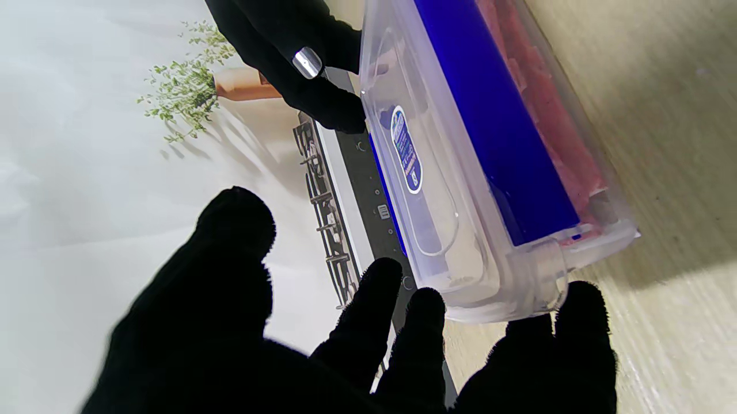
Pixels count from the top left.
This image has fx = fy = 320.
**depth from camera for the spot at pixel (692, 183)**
11.5 centimetres

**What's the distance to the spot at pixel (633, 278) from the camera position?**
14.4 centimetres

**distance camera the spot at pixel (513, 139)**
11.8 centimetres

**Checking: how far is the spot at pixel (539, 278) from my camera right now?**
10.9 centimetres

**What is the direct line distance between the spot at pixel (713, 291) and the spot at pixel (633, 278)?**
3.0 centimetres

